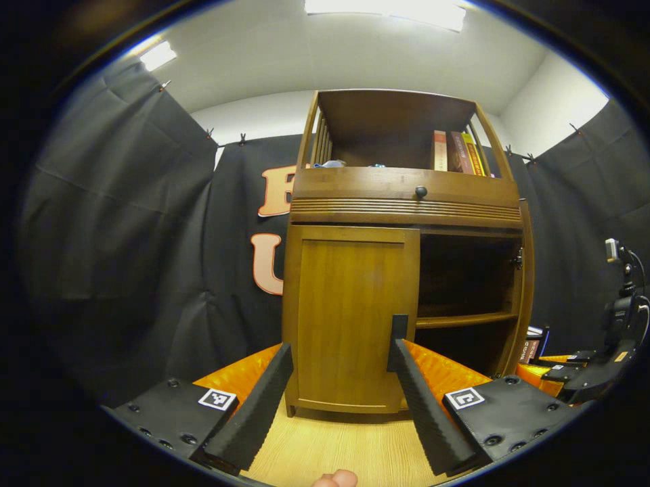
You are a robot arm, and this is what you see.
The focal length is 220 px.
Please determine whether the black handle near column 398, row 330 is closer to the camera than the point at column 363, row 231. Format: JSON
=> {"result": true}
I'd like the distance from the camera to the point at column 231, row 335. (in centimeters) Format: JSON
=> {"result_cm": 98.8}
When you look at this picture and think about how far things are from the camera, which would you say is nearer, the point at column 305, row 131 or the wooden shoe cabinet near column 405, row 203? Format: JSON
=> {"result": "wooden shoe cabinet near column 405, row 203"}
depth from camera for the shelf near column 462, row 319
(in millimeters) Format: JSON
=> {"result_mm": 387}
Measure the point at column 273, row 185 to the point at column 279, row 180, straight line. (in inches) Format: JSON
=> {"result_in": 1.7}
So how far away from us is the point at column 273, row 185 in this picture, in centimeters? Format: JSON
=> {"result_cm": 104.8}
